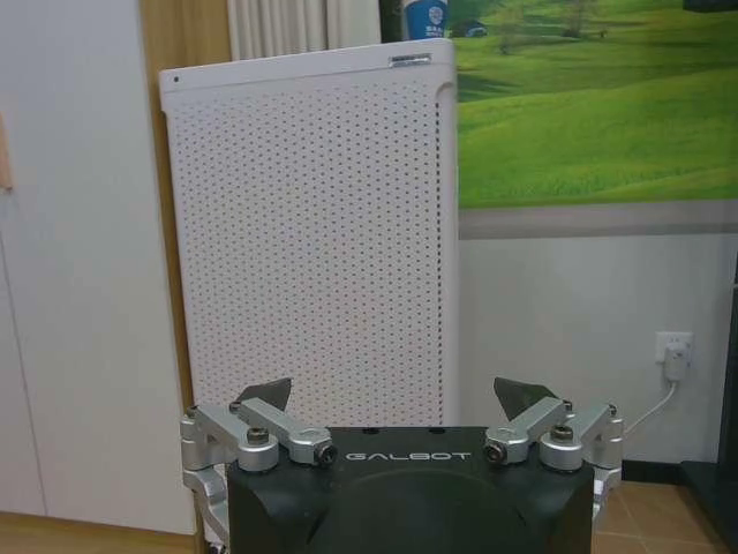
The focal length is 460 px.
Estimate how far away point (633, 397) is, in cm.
123.8
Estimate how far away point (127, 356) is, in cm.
96.6
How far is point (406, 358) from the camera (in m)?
0.844
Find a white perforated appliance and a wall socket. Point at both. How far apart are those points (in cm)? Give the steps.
White perforated appliance: at (314, 161), depth: about 81.9 cm
Wall socket: at (664, 337), depth: about 119.0 cm
Difference in the image plane: about 95.1 cm
Depth difference = 119.0 - 81.9 = 37.1 cm
Distance = sqrt(difference in the image plane^2 + depth difference^2) = sqrt(95.1^2 + 37.1^2) = 102.1 cm
